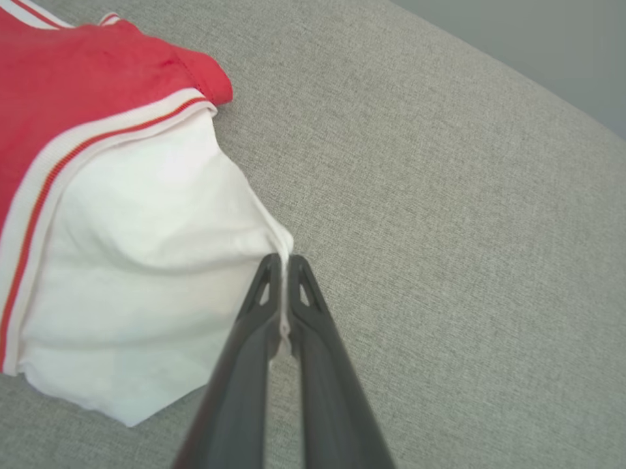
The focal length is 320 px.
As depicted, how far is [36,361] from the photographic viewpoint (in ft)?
0.381

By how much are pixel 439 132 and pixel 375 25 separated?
0.098 m

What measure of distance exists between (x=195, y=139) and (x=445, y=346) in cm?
16.9

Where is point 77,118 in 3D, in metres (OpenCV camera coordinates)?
(-0.096, -0.048, 0.119)

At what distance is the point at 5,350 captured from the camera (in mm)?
111

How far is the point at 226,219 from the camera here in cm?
12.4

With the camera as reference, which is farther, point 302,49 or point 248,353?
point 302,49

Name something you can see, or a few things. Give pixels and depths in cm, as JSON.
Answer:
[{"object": "white sleeve", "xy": [134, 260], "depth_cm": 11.2}]

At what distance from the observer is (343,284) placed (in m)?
0.175

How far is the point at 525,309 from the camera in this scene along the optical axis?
20.9 centimetres

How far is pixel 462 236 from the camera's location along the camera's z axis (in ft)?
0.682

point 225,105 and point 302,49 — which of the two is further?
point 302,49

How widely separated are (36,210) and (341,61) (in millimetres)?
198

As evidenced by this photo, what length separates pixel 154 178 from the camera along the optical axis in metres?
0.123

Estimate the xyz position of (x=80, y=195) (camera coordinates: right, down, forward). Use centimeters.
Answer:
(-8.8, -1.5, 11.0)

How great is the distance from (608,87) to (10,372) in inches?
24.99

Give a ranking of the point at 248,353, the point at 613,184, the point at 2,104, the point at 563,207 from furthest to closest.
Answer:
1. the point at 613,184
2. the point at 563,207
3. the point at 2,104
4. the point at 248,353

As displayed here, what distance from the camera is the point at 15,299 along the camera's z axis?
0.109 m
